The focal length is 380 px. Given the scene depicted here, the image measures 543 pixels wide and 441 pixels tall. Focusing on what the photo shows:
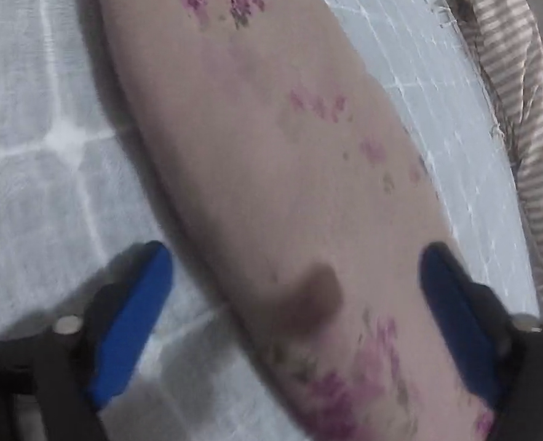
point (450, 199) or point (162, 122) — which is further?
point (450, 199)

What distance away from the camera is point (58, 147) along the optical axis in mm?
93

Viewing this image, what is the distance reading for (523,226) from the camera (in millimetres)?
596

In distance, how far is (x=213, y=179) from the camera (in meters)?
0.105

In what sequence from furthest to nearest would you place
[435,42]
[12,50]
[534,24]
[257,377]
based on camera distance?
[534,24] > [435,42] > [257,377] > [12,50]

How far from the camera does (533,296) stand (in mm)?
538

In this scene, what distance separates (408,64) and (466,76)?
311mm

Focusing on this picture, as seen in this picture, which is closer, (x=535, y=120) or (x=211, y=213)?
(x=211, y=213)

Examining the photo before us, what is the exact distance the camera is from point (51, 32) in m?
0.093

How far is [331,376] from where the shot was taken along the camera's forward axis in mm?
120

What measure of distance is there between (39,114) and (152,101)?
0.112 feet

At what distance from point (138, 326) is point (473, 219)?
35.7cm

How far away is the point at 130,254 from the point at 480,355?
93 millimetres

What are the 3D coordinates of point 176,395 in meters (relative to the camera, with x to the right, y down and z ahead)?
(-0.028, 0.053, 0.102)

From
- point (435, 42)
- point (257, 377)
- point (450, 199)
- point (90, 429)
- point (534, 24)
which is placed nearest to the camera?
point (90, 429)

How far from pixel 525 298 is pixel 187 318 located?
566 mm

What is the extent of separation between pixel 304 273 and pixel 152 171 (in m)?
0.056

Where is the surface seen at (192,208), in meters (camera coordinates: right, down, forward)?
(-0.023, -0.003, 0.108)

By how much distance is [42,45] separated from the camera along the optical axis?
9.1cm

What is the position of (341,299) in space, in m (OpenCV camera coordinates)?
(0.023, 0.027, 0.122)

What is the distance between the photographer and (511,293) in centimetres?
42.5

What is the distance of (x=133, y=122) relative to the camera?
11.1cm
